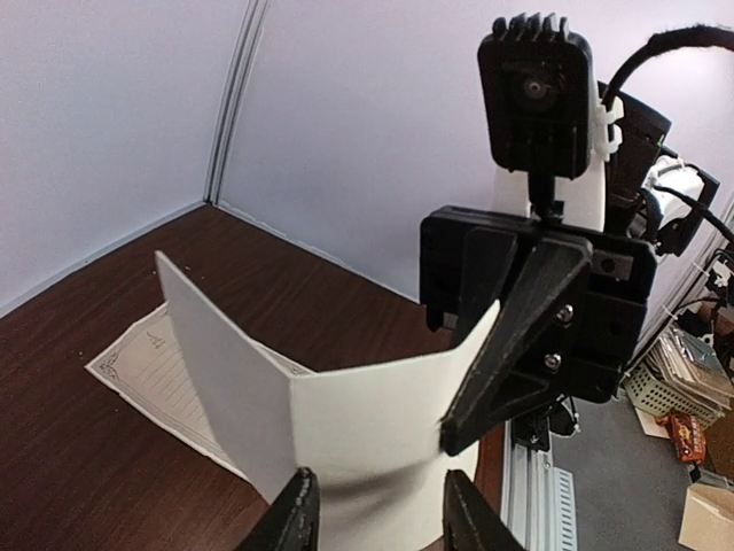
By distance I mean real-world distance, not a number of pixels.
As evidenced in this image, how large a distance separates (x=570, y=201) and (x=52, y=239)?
63.7 centimetres

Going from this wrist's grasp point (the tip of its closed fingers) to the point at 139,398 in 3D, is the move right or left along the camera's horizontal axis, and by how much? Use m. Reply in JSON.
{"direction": "left", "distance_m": 0.273}

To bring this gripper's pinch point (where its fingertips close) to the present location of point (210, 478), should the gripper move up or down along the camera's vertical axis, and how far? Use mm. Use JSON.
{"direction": "down", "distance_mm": 142}

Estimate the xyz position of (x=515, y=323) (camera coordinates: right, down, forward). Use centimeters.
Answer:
(4.0, 1.0, 10.7)

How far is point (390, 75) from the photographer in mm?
632

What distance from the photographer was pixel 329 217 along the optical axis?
78.7 cm

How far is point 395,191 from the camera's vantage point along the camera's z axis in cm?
72.5

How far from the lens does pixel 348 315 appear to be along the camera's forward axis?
64.7 cm

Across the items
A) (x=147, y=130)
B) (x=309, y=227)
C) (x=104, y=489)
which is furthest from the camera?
(x=309, y=227)

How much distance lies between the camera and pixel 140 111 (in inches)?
19.96

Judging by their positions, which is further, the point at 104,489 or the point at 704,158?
the point at 704,158

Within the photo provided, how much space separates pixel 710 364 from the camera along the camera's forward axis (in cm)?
66.6

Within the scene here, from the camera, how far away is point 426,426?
0.293 ft

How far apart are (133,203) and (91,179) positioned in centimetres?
12.5

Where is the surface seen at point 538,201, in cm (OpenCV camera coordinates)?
(6.3, -3.4, 14.1)

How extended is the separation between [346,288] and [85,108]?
21.13 inches

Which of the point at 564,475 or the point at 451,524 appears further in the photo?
the point at 564,475

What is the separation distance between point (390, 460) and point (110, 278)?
58.7cm

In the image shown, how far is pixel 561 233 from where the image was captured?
0.448 ft

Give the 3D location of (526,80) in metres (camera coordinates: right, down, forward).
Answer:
(0.046, -0.063, 0.100)

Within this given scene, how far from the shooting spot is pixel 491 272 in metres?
0.125

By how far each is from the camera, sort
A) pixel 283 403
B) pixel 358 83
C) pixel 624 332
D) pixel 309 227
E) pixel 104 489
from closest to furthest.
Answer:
pixel 283 403, pixel 624 332, pixel 104 489, pixel 358 83, pixel 309 227

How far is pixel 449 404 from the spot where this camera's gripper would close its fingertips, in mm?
29

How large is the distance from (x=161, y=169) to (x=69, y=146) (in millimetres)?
229

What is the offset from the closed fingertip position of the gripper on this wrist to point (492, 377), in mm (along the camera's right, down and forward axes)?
(30, -29, 5)

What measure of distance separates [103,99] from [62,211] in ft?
0.579

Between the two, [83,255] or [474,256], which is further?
[83,255]
